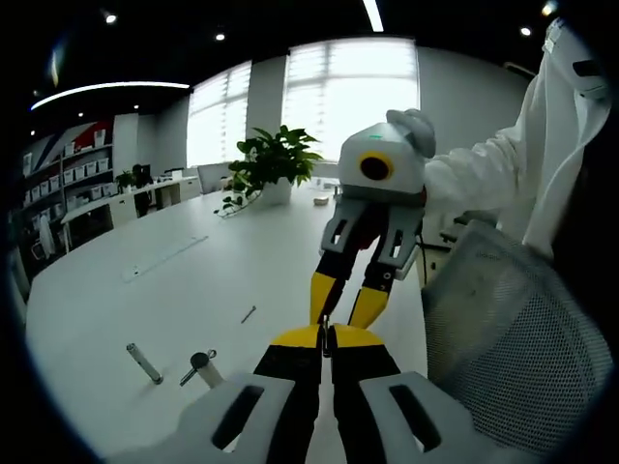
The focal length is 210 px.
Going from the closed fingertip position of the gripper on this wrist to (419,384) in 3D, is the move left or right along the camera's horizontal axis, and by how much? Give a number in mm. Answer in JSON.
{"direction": "right", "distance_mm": 29}

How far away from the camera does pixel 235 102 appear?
264.7 centimetres

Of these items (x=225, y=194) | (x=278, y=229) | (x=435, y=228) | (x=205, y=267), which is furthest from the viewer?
(x=435, y=228)

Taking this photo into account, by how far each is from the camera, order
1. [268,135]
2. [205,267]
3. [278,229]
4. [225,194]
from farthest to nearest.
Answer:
[225,194] → [268,135] → [278,229] → [205,267]

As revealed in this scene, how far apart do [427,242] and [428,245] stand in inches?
1.52

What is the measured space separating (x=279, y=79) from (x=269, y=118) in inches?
24.31

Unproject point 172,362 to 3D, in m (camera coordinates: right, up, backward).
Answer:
(-0.194, -0.161, -0.172)

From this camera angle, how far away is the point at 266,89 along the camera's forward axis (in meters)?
2.326

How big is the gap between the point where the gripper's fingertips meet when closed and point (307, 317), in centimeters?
18.4

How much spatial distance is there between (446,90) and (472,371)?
265.7 cm

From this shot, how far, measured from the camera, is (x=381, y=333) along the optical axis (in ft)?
0.848

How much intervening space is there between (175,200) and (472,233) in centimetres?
359.9

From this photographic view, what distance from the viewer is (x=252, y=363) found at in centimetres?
20.1

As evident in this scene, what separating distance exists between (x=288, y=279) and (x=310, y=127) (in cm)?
252.6

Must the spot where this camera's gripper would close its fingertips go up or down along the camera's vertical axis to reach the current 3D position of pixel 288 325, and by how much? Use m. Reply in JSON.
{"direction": "down", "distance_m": 0.068}

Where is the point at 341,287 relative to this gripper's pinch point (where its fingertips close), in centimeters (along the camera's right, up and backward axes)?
(1.2, 1.5, -5.5)

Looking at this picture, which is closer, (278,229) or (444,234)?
(278,229)

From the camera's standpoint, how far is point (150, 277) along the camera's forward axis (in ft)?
1.061

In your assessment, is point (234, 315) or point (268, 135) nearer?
point (234, 315)

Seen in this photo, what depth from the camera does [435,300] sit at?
0.986 ft

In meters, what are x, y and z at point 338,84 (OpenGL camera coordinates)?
(0.187, 1.932, -2.084)

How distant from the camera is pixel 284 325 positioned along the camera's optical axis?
26.9 cm

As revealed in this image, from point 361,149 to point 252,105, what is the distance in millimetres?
3179

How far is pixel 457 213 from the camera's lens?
0.231 m

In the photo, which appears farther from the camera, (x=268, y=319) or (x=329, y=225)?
(x=268, y=319)

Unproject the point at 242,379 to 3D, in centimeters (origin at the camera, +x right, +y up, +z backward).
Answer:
(-2.8, -5.0, -5.5)

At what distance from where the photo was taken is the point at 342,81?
6.728ft
